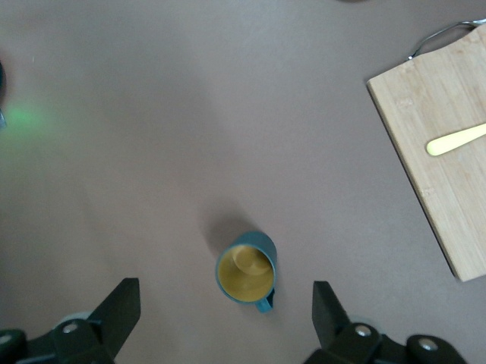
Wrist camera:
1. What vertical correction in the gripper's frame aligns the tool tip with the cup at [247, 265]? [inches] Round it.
Down 4 inches.
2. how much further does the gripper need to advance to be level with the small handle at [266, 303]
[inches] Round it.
About 9 inches.
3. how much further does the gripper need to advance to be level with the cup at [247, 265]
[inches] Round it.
About 12 inches.
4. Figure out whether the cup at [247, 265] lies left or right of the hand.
Right.
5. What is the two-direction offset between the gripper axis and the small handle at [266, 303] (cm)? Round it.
Right 4 centimetres, down 12 centimetres.
